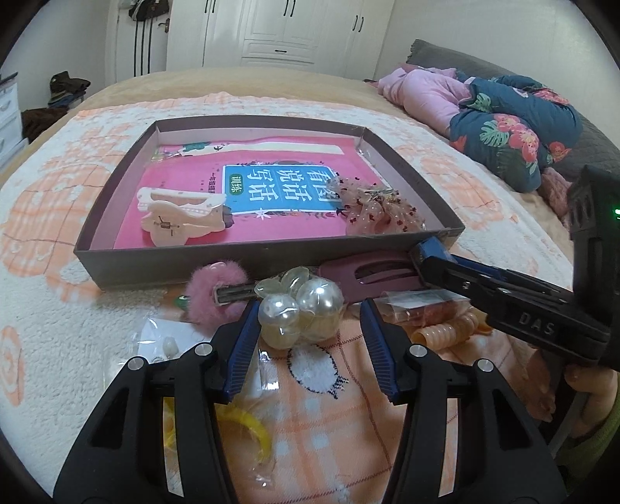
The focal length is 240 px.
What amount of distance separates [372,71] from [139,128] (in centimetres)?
292.5

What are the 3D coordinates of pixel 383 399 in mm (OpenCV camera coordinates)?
(40, 83, 106)

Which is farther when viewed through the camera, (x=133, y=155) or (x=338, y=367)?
(x=133, y=155)

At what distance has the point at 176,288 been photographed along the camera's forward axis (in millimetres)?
131

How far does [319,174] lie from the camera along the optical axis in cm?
25.4

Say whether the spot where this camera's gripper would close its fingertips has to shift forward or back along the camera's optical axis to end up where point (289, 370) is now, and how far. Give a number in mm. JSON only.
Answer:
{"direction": "back", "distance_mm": 18}

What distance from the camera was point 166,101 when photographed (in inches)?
15.81

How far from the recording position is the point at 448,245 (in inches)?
7.66

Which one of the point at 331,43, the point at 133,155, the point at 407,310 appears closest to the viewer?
the point at 407,310

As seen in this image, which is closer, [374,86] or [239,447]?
[239,447]

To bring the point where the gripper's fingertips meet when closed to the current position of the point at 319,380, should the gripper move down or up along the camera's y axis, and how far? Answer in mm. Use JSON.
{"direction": "down", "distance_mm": 35}

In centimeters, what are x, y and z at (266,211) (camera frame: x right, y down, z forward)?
(-3.6, -3.0, 19.6)

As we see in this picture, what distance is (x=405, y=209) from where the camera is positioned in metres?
0.198

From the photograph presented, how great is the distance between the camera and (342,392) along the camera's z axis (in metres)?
0.108

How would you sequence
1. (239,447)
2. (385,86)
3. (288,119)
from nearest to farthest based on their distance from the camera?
(239,447)
(288,119)
(385,86)

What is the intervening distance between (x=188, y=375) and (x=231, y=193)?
173 millimetres

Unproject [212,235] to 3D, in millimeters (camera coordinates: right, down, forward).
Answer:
(-72, -8, 166)

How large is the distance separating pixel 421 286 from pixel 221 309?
0.424 feet

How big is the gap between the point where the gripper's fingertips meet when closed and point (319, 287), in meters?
0.022

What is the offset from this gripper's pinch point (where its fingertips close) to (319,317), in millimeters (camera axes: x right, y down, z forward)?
(5, -1, -21)

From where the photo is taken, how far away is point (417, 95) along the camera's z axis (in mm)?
702

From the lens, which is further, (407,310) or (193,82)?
(193,82)

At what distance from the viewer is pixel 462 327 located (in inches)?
5.24

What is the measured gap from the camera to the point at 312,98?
23.41 inches

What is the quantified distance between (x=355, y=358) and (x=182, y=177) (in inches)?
8.74

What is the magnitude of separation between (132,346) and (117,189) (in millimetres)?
134

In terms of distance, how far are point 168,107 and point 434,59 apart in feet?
6.502
